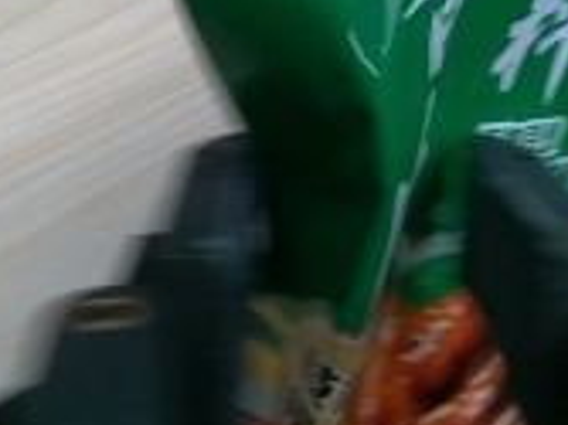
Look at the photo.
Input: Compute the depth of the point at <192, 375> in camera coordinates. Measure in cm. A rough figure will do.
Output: ~8 centimetres.
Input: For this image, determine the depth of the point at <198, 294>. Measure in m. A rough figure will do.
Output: ~0.08 metres.
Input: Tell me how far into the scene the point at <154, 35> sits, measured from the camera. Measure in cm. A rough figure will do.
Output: ~28 centimetres.
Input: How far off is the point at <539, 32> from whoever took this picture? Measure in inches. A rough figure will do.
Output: ~4 inches.
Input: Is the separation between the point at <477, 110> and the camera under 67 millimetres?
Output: No.
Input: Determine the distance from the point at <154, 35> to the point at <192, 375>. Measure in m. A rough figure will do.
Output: ~0.22 metres.
